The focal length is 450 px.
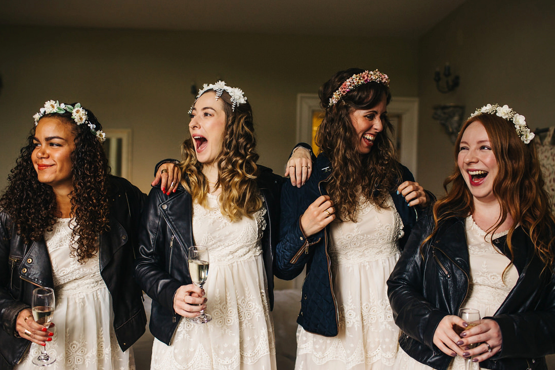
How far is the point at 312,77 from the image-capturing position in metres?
5.41

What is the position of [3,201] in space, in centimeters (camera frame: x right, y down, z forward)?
(-113, 7, 182)

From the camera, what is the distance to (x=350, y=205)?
6.44ft

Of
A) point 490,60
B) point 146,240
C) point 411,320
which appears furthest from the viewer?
point 490,60

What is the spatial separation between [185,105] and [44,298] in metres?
4.09

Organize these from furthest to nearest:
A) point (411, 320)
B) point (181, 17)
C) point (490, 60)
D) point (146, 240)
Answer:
point (181, 17), point (490, 60), point (146, 240), point (411, 320)

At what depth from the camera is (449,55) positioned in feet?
15.4

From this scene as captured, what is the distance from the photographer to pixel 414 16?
477 centimetres

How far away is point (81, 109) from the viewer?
6.20 ft

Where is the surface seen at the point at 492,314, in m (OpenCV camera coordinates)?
(0.75, 0.45, 1.57)

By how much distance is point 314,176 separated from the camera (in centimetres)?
203

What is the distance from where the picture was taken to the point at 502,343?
1.42 meters

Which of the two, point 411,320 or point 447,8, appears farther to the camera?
point 447,8

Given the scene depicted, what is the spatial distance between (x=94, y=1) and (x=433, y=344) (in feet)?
14.7

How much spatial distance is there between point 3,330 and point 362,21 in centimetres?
445

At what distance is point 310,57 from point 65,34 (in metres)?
2.91

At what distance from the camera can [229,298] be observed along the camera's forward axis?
1.81m

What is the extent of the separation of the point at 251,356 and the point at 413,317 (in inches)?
26.3

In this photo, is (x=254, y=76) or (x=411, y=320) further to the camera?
(x=254, y=76)

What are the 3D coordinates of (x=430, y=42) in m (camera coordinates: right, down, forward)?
(1.74, -1.63, 5.15)

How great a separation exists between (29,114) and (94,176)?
4.03 meters

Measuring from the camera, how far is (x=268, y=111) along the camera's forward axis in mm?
5372

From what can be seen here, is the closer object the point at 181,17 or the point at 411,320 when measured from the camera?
the point at 411,320
